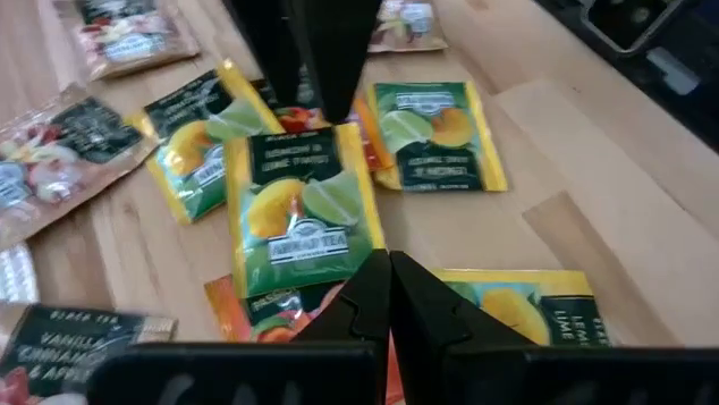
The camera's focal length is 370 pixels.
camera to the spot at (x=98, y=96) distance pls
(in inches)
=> Estimated at 8 in.
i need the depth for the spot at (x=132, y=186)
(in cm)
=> Around 17 cm.
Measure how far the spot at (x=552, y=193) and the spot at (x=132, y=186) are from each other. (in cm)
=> The distance is about 21 cm.
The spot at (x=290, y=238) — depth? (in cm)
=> Roughly 16 cm.
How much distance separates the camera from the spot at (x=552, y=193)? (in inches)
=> About 7 in.
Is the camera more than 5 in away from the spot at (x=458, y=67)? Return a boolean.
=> True
